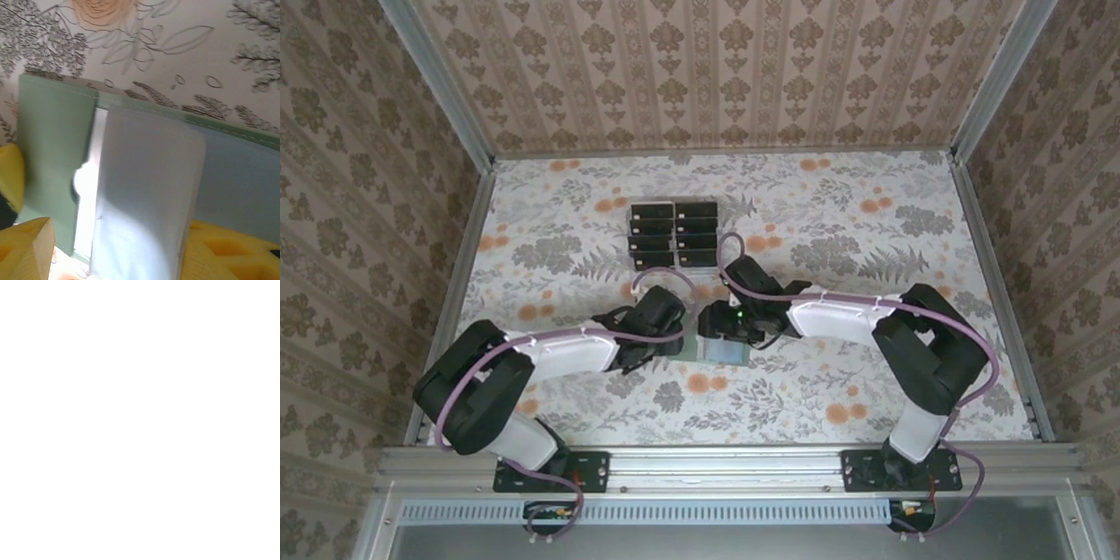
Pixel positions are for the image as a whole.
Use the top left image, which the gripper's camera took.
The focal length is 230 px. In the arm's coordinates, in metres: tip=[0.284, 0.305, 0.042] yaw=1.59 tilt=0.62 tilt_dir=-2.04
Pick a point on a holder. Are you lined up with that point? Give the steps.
Holder: pixel (49, 151)
Where the gripper would land, going straight down: (122, 215)
Gap right in the picture ~ -0.058 m
Gap up in the picture ~ 0.021 m
Picture right, in the arm's axes = (cos(yaw), sin(yaw)) = (cos(1.59), sin(1.59)) = (-0.019, 1.000)
Picture up, in the arm's axes = (-sin(yaw), cos(yaw)) = (-1.000, -0.019)
Move = gap right * picture right + gap up * picture up = -0.058 * (-0.019, 1.000) + 0.021 * (-1.000, -0.019) = (-0.020, -0.058) m
Goal = tip + move = (0.284, 0.305) + (-0.020, -0.058) = (0.264, 0.247) m
Distance to move = sqrt((-0.020)**2 + (-0.058)**2) = 0.061 m
Lined up (within 0.02 m)? 0.061 >= 0.02, so no
